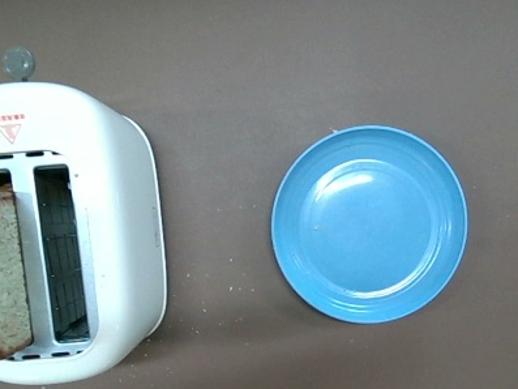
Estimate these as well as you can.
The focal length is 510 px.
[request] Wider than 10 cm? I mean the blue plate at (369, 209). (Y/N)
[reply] Y
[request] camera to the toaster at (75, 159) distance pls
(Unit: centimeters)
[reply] About 35.8 cm from the camera.
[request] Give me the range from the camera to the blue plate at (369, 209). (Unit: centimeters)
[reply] About 52.4 cm from the camera.
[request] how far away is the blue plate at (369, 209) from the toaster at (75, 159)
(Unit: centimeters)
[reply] Approximately 29.3 cm.
